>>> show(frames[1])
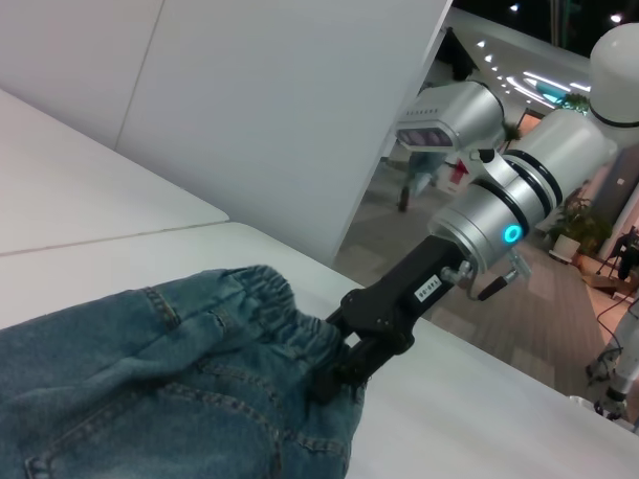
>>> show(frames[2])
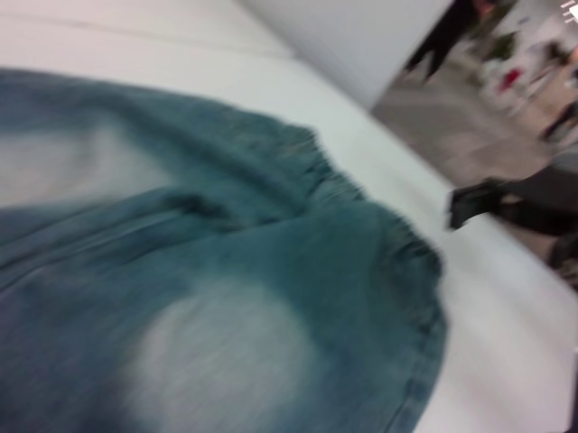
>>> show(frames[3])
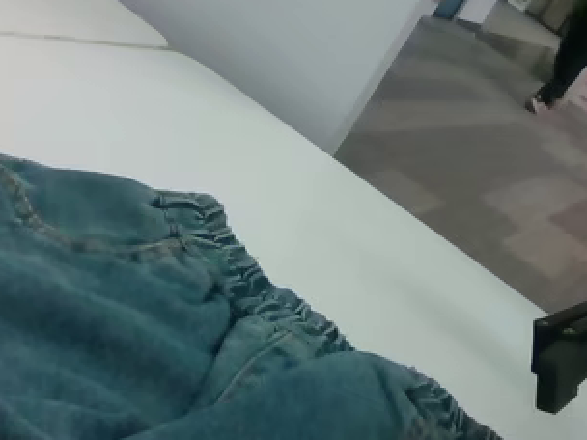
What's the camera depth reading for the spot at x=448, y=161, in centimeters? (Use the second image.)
328.2
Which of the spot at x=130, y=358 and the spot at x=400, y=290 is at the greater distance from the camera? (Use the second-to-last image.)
spot at x=400, y=290
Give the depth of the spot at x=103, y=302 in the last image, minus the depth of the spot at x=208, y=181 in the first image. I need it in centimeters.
-48.0
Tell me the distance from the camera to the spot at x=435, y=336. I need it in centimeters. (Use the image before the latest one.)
46.8
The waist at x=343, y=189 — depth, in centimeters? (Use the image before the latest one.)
55.5
